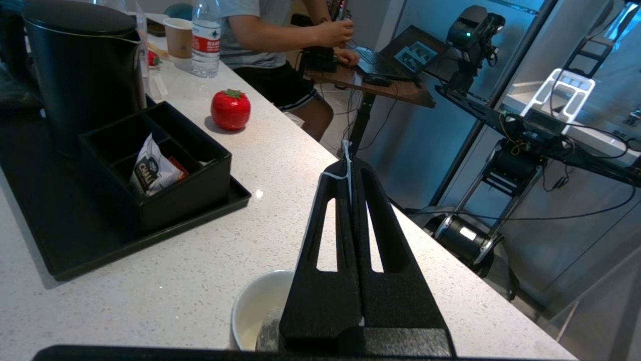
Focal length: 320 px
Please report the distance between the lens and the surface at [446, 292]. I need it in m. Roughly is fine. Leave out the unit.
0.44

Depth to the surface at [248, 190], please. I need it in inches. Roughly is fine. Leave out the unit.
20

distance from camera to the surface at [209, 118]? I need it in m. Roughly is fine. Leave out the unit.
0.65

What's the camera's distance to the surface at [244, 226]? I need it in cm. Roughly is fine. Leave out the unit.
45

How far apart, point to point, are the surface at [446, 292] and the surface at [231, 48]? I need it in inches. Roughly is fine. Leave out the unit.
43

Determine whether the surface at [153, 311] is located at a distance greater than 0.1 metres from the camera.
yes

